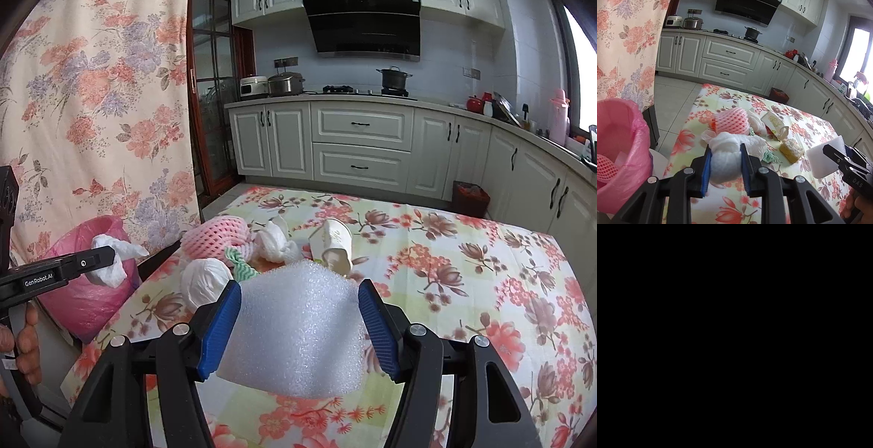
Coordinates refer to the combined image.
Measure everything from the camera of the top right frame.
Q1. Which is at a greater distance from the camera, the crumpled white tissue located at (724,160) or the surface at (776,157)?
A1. the surface at (776,157)

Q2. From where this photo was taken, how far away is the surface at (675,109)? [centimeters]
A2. 120 centimeters

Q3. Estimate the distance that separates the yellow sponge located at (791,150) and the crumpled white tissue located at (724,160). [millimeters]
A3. 263 millimeters

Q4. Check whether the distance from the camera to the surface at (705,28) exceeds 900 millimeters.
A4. yes

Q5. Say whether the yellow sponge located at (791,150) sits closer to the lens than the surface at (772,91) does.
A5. yes

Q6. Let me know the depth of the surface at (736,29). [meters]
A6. 1.71 meters

